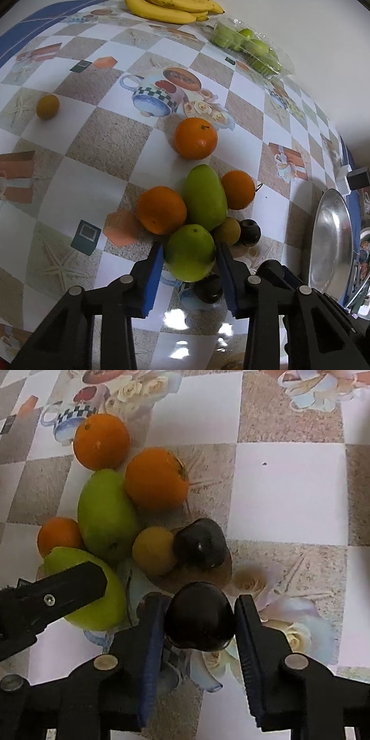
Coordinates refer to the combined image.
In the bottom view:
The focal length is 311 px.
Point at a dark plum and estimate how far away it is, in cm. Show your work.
Position in the image: (200, 616)
Endpoints: (196, 649), (205, 582)
Size in the image = √((205 - 196)² + (649 - 582)²) = 68 px
Actual size ≈ 2.7 cm
Depth = focal length · actual size / size in the image = 311 · 2.7 / 68 = 12.3 cm
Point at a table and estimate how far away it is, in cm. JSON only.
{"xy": [294, 460], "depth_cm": 17.0}
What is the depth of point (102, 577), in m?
0.141
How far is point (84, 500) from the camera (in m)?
0.170
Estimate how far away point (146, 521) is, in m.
0.190
